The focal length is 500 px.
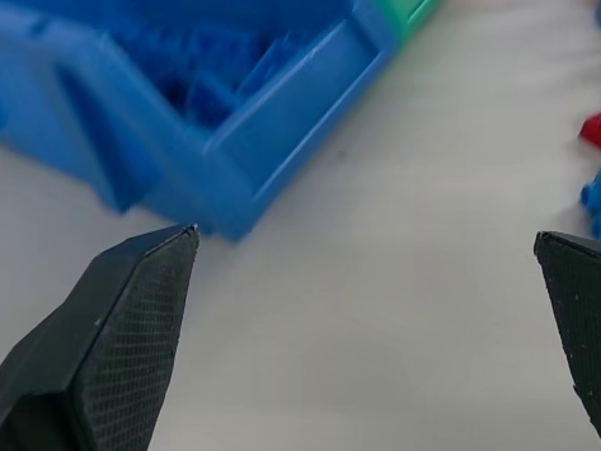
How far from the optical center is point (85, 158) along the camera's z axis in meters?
0.172

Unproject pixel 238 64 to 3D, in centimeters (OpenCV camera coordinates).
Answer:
(-3.0, -7.8, 24.1)

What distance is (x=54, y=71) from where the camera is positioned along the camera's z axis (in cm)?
15.0

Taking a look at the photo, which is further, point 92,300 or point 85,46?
point 85,46

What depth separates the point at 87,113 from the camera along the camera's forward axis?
162 millimetres

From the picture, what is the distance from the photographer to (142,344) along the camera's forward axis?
74 millimetres

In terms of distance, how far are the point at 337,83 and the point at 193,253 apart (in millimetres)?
117

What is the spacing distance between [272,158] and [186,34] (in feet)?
0.434

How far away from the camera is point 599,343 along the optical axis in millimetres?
76

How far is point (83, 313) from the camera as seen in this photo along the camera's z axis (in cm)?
6.6

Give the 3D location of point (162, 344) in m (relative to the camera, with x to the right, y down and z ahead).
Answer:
(-0.022, 0.019, 0.081)

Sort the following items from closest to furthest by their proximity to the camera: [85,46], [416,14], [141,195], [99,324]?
[99,324] < [85,46] < [141,195] < [416,14]

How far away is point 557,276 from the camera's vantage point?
0.301 feet

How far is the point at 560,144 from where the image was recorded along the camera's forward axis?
21.6 cm

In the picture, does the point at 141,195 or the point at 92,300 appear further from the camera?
the point at 141,195

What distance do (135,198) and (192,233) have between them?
9.5 centimetres

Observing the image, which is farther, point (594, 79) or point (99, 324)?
point (594, 79)

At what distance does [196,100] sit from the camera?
22.5 centimetres

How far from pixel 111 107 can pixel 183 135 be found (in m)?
0.021

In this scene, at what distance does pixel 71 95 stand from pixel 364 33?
0.376ft

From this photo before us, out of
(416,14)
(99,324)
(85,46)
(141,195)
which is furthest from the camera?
(416,14)

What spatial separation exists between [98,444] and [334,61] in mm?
165

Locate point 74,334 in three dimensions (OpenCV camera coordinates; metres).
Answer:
(-0.028, 0.013, 0.064)
